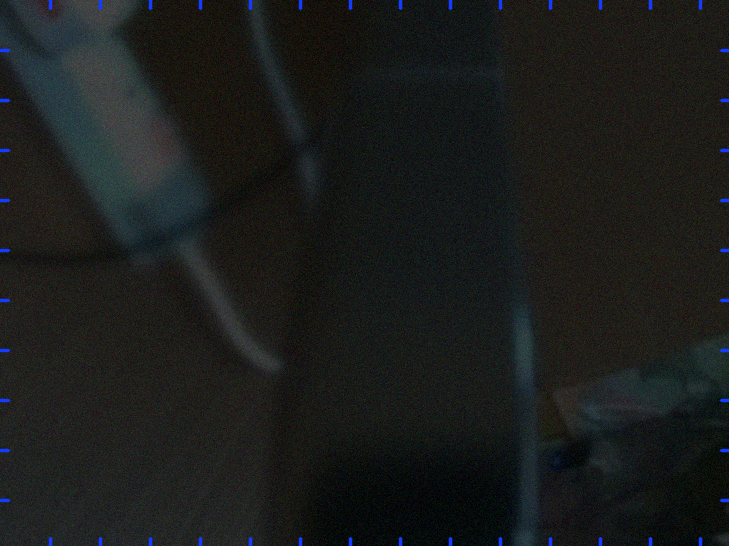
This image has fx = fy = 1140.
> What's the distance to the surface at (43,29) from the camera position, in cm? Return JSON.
{"estimate_cm": 46.8}
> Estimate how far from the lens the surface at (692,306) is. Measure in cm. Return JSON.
{"estimate_cm": 94.2}
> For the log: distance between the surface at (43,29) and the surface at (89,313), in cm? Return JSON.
{"estimate_cm": 11.7}
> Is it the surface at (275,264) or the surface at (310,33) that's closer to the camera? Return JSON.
{"estimate": "surface at (275,264)"}
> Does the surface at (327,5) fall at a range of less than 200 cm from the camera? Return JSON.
{"estimate": true}
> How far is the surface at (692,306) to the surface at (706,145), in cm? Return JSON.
{"estimate_cm": 14.4}
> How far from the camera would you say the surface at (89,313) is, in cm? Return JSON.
{"estimate_cm": 48.8}
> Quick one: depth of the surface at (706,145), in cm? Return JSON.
{"estimate_cm": 87.6}
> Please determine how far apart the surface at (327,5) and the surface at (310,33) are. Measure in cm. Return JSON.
{"estimate_cm": 5.3}
